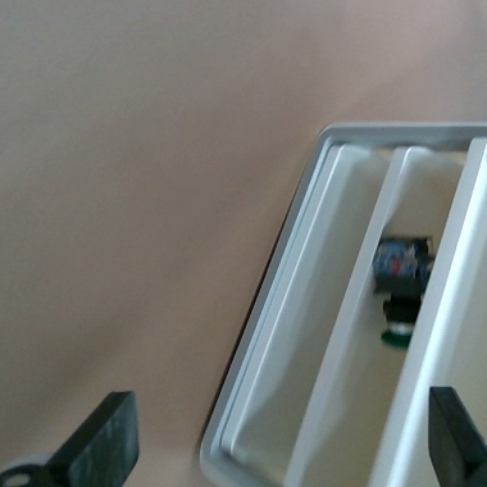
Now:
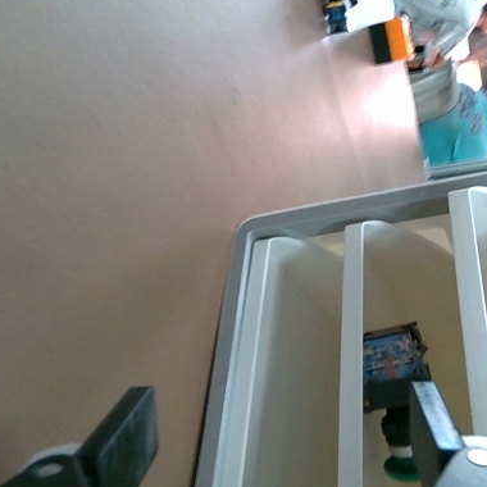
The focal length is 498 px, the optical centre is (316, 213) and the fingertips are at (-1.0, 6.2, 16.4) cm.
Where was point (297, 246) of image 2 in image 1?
[364, 154]
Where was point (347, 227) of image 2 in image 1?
[396, 150]
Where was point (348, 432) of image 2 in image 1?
[350, 304]
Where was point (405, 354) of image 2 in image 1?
[406, 261]
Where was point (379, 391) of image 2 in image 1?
[386, 281]
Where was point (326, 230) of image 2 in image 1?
[387, 146]
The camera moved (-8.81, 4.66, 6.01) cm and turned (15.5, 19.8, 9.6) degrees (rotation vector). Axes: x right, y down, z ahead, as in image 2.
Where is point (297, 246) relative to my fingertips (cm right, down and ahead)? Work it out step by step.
Same point in image 1: (364, 154)
Lens distortion: small
With the camera's turn undone = (364, 154) rotated by (-15.5, -19.8, -9.6) degrees = (189, 298)
Disparity in x = 189 - 297 = -108 px
Pixels from centre = 189 - 316 = -127 px
Depth = (focal length · move right - pixels from centre · move ahead) / disparity = (498 · (-8.81) - (-127) · 6.01) / (-108) = (-4387.38 - (-763.27)) / (-108) = -3624.11 / (-108) = 33.6 cm
Right of the camera = (x - centre x) · depth / focal length = (297 - 316) · 33.6 / 498 = -1.3 cm
Down from the camera = (y - centre y) · depth / focal length = (246 - 213) · 33.6 / 498 = 2.2 cm
From the fingertips = (right, down, depth) - fingertips = (-1.3, 2.2, 33.6) - (-1.0, 6.2, 16.4) = (-0.3, -4.0, 17.2) cm
Is that point where the fingertips would close? no
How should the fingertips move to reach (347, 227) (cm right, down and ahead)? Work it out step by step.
Same point in image 1: (396, 150)
Lens distortion: small
With the camera's turn undone = (396, 150) rotated by (-15.5, -19.8, -9.6) degrees = (222, 288)
Disparity in x = 222 - 347 = -125 px
Pixels from centre = 222 - 316 = -94 px
Depth = (focal length · move right - pixels from centre · move ahead) / disparity = (498 · (-8.81) - (-94) · 6.01) / (-125) = (-4387.38 - (-564.94)) / (-125) = -3822.44 / (-125) = 30.6 cm
Right of the camera = (x - centre x) · depth / focal length = (347 - 316) · 30.6 / 498 = 1.9 cm
Down from the camera = (y - centre y) · depth / focal length = (227 - 213) · 30.6 / 498 = 0.9 cm
From the fingertips = (right, down, depth) - fingertips = (1.9, 0.9, 30.6) - (-1.0, 6.2, 16.4) = (2.9, -5.3, 14.2) cm
Is that point where the fingertips would close? no
